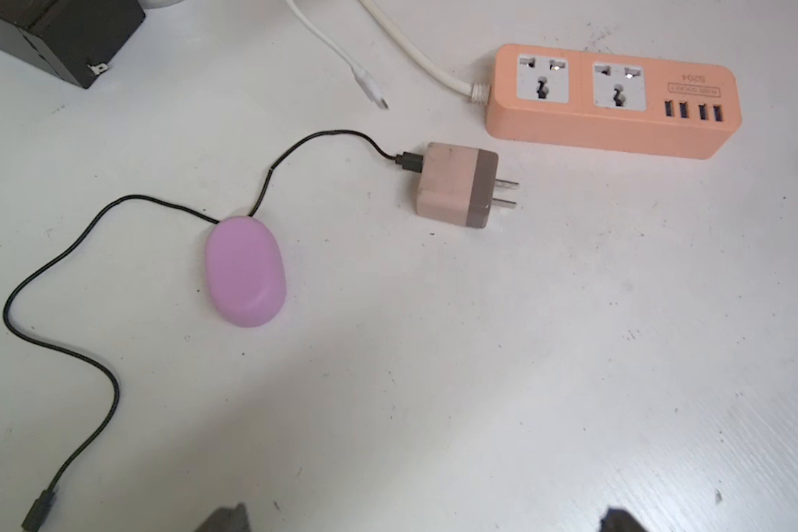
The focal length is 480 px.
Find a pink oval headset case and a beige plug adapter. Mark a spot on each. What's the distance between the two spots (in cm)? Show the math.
Pink oval headset case: pixel (246, 271), depth ≈ 26.0 cm
Beige plug adapter: pixel (455, 185), depth ≈ 28.3 cm
Gap in the image plane ≈ 12.6 cm
Depth gap = 28.3 - 26.0 = 2.3 cm
Straight-line distance = √(gap in the image plane² + depth gap²) = √(12.6² + 2.3²) = 12.8 cm
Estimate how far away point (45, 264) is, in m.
0.284
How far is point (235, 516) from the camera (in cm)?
9.0
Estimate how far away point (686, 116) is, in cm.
29.7
